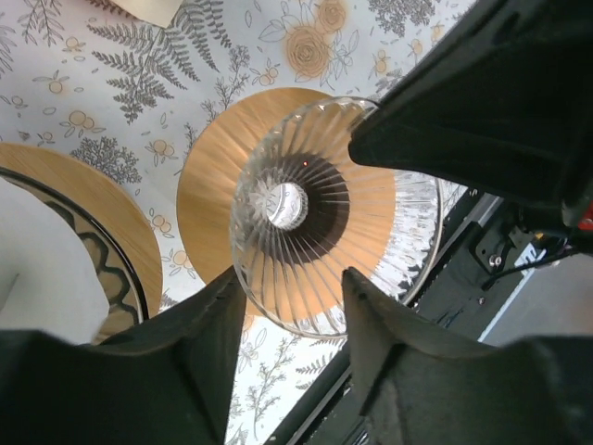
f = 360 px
Operator: How far is the point at (453, 257) from where the picture was taken? [cm]
Robot: Approximately 42.7 cm.
Operator: How far is the point at (4, 141) from where the picture was taken? [cm]
Robot: Approximately 25.4 cm.
Operator: How far is the point at (296, 20) from where the picture was taken? [cm]
Robot: Approximately 31.3 cm.
Operator: How far is the point at (432, 132) from where the picture was taken? [cm]
Robot: Approximately 13.0 cm.
Operator: How far is the point at (345, 388) from where the picture was taken? [cm]
Robot: Approximately 40.5 cm.
Operator: How far is the point at (124, 76) from where the picture was taken? [cm]
Robot: Approximately 27.4 cm.
Operator: How much distance separates the camera from the point at (5, 201)? [cm]
Robot: Approximately 8.7 cm.
